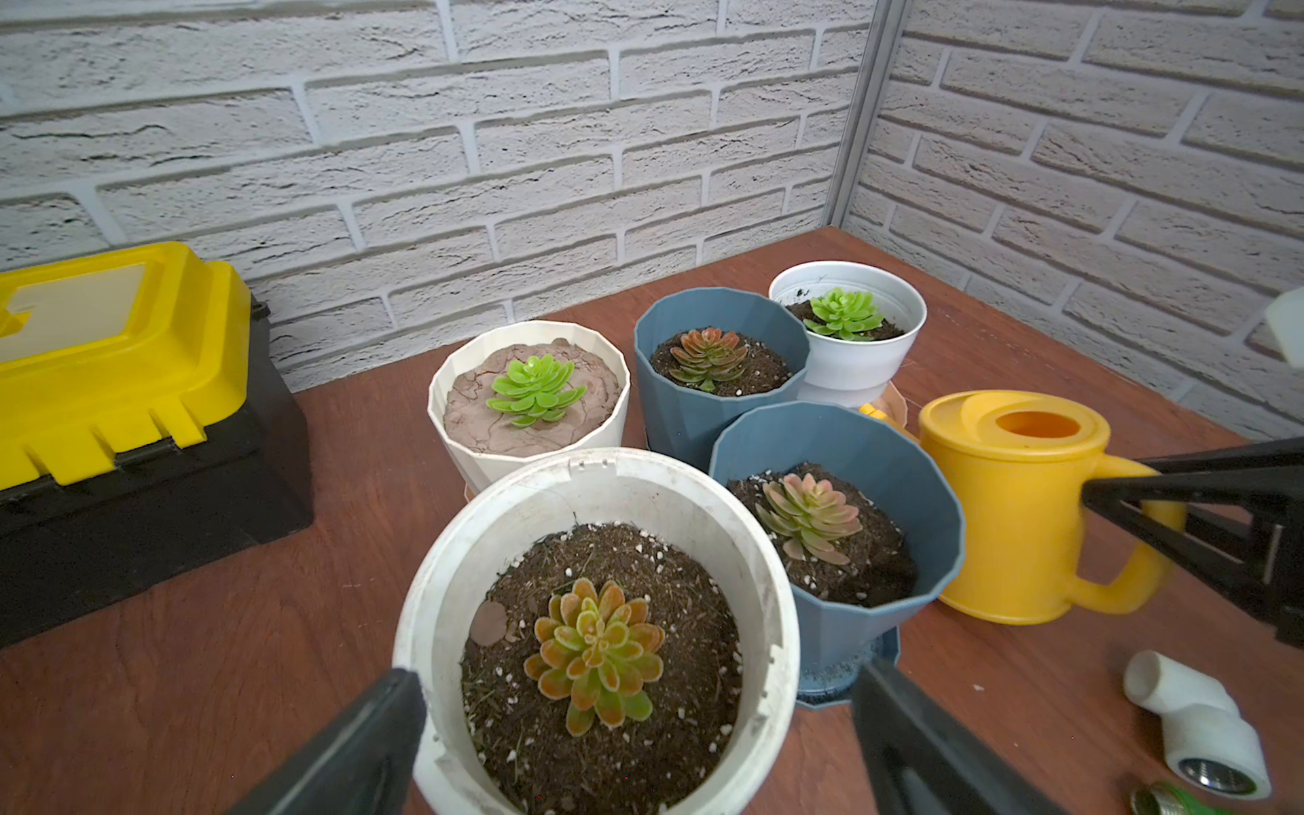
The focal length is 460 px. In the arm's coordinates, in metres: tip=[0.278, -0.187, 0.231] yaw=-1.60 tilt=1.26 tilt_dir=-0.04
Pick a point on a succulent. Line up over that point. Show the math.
Succulent: at (593, 656)
Going straight down, the gripper lands at: (631, 796)
Error right in the picture ≈ -0.017 m
Error up in the picture ≈ 0.045 m
Picture right, in the arm's axes = (cos(yaw), sin(yaw)) = (cos(-1.60), sin(-1.60)) = (-0.029, -1.000)
Picture up, in the arm's axes = (-sin(yaw), cos(yaw)) = (1.000, -0.029)
Move = error right × picture right + error up × picture up = -0.017 × (-0.029, -1.000) + 0.045 × (1.000, -0.029) = (0.045, 0.016) m
New position = tip + move = (0.278, -0.187) + (0.045, 0.016) = (0.323, -0.171) m
Length of the move = √(0.045² + 0.016²) = 0.048 m
Lined up to begin with (within 0.02 m)? 0.048 ≥ 0.02, so no
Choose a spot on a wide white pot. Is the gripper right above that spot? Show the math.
Wide white pot: at (451, 557)
Going straight down, the gripper lands at: (631, 796)
Error right in the picture ≈ -0.086 m
Error up in the picture ≈ 0.080 m
Picture right, in the arm's axes = (cos(yaw), sin(yaw)) = (cos(-1.60), sin(-1.60)) = (-0.029, -1.000)
Picture up, in the arm's axes = (-sin(yaw), cos(yaw)) = (1.000, -0.029)
Move = error right × picture right + error up × picture up = -0.086 × (-0.029, -1.000) + 0.080 × (1.000, -0.029) = (0.082, 0.084) m
New position = tip + move = (0.278, -0.187) + (0.082, 0.084) = (0.360, -0.103) m
Length of the move = √(0.082² + 0.084²) = 0.117 m
Lined up (within 0.02 m)? 0.117 ≥ 0.02, so no
